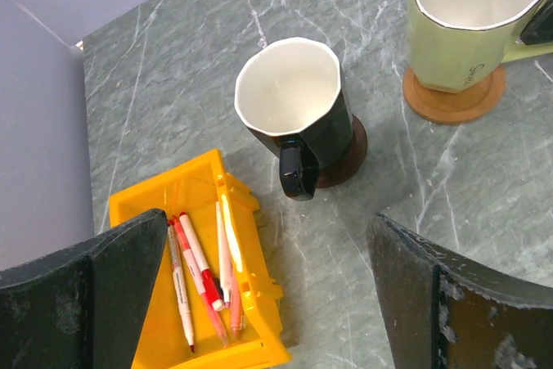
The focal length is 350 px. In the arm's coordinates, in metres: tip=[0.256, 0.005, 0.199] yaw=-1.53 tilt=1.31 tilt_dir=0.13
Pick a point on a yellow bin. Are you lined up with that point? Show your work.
Yellow bin: at (186, 189)
Going straight down, the gripper lands at: (342, 275)
Gap right in the picture ≈ -0.137 m
Gap up in the picture ≈ 0.080 m
Picture right, in the arm's axes = (cos(yaw), sin(yaw)) = (cos(-1.53), sin(-1.53)) = (0.041, -0.999)
Picture up, in the arm's axes = (-sin(yaw), cos(yaw)) = (0.999, 0.041)
Move = gap right · picture right + gap up · picture up = -0.137 · (0.041, -0.999) + 0.080 · (0.999, 0.041) = (0.074, 0.140) m
New position = tip + move = (0.256, 0.005) + (0.074, 0.140) = (0.330, 0.145) m
Length of the move = √(0.074² + 0.140²) = 0.158 m
Lined up (within 0.02 m)? 0.158 ≥ 0.02, so no
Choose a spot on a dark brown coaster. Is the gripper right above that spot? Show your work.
Dark brown coaster: at (334, 176)
Going straight down, the gripper lands at: (342, 275)
Gap right in the picture ≈ 0.000 m
Gap up in the picture ≈ 0.093 m
Picture right, in the arm's axes = (cos(yaw), sin(yaw)) = (cos(-1.53), sin(-1.53)) = (0.041, -0.999)
Picture up, in the arm's axes = (-sin(yaw), cos(yaw)) = (0.999, 0.041)
Move = gap right · picture right + gap up · picture up = 0.000 · (0.041, -0.999) + 0.093 · (0.999, 0.041) = (0.093, 0.004) m
New position = tip + move = (0.256, 0.005) + (0.093, 0.004) = (0.349, 0.009) m
Length of the move = √(0.093² + 0.004²) = 0.093 m
Lined up (within 0.02 m)? 0.093 ≥ 0.02, so no
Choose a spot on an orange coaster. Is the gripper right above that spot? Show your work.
Orange coaster: at (449, 109)
Going straight down, the gripper lands at: (342, 275)
Gap right in the picture ≈ 0.112 m
Gap up in the picture ≈ 0.145 m
Picture right, in the arm's axes = (cos(yaw), sin(yaw)) = (cos(-1.53), sin(-1.53)) = (0.041, -0.999)
Picture up, in the arm's axes = (-sin(yaw), cos(yaw)) = (0.999, 0.041)
Move = gap right · picture right + gap up · picture up = 0.112 · (0.041, -0.999) + 0.145 · (0.999, 0.041) = (0.149, -0.106) m
New position = tip + move = (0.256, 0.005) + (0.149, -0.106) = (0.405, -0.101) m
Length of the move = √(0.149² + (-0.106)²) = 0.183 m
Lined up (within 0.02 m)? 0.183 ≥ 0.02, so no
